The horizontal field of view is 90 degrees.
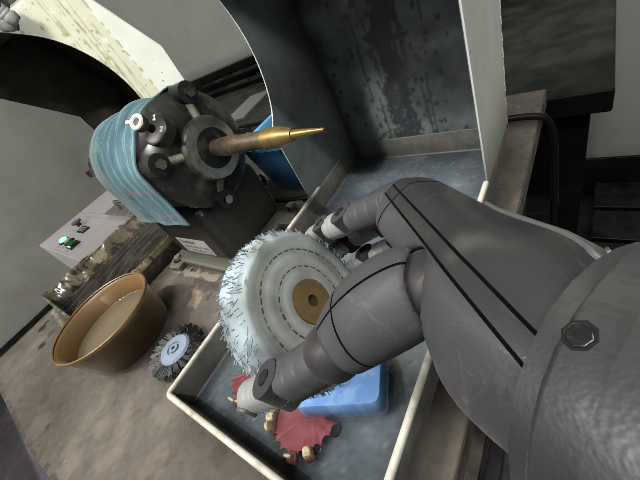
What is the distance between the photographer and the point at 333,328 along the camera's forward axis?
3.39 inches

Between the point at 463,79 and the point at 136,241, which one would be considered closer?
the point at 463,79

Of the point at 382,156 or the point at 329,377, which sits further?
the point at 382,156

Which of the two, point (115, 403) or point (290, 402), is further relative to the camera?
point (115, 403)

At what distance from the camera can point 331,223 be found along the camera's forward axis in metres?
0.156

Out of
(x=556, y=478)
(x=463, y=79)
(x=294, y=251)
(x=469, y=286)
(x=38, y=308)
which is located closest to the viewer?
(x=556, y=478)

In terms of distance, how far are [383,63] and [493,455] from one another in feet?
2.270

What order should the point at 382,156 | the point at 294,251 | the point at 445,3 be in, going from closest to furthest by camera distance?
1. the point at 294,251
2. the point at 445,3
3. the point at 382,156

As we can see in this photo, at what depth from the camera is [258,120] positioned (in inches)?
34.12

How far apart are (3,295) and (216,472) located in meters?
2.589

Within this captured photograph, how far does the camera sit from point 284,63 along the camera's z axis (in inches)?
13.31

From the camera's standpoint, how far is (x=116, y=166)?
0.331m

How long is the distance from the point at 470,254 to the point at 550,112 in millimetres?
483

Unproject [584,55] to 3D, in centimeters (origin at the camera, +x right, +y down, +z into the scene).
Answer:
(37.1, -25.9, 44.7)

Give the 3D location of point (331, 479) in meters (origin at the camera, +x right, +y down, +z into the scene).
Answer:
(0.007, 0.148, 0.197)

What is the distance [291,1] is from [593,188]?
1.301 meters

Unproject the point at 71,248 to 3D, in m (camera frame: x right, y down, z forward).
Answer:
(-0.664, 0.023, 0.851)

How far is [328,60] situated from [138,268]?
0.376 meters

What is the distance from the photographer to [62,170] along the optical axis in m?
2.164

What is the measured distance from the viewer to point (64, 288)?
21.20 inches

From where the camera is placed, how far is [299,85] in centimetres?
35.8

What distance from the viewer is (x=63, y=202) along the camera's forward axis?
2.182 m

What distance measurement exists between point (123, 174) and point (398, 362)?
0.319 meters
